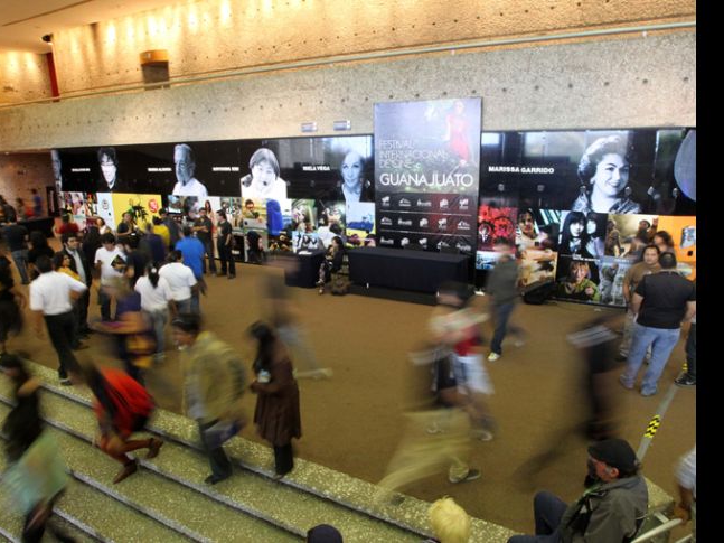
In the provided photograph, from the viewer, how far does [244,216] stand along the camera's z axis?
44.6ft

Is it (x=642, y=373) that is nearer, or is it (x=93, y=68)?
(x=642, y=373)

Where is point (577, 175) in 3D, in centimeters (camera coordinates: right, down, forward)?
(395, -177, 929)

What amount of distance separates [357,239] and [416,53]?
14.0ft

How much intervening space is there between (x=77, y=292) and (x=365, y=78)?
24.7 feet

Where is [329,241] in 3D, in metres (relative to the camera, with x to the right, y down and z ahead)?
(-0.82, -0.76, 12.30)

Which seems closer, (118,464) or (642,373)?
(118,464)

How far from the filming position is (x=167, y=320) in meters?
7.30

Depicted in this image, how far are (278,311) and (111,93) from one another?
1333 cm

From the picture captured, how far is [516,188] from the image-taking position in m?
9.86

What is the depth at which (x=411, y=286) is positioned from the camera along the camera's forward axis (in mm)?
10142

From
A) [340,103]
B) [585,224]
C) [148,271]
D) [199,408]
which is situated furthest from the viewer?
[340,103]

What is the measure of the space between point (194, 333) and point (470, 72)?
7.92 m

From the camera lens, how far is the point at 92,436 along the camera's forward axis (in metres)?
5.40

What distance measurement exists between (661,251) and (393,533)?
4.63 m

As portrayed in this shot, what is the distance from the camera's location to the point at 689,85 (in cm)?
831

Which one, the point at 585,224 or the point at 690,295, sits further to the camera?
the point at 585,224

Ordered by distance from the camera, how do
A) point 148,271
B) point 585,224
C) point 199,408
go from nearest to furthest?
point 199,408, point 148,271, point 585,224

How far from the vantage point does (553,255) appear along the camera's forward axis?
9818 millimetres

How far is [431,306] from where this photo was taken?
982 cm

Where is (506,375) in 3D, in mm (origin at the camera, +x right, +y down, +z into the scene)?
(1925, 1393, 6724)

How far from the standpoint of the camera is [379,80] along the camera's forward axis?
1070 cm

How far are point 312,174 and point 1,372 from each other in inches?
302
